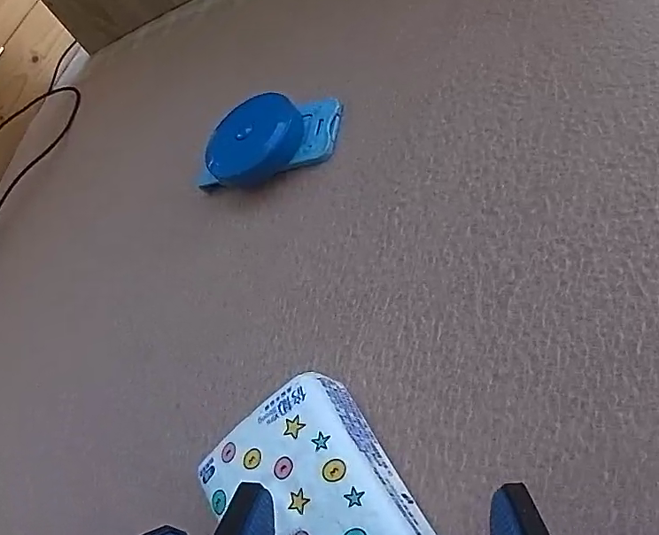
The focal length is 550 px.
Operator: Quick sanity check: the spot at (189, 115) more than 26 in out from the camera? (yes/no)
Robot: no
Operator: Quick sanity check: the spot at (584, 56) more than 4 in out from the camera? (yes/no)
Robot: yes
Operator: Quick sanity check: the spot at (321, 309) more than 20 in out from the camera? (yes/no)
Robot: no
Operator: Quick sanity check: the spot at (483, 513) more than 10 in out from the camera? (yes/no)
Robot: no
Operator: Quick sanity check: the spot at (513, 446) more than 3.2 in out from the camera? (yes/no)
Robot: yes
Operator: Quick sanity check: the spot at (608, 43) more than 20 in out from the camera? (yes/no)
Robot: no
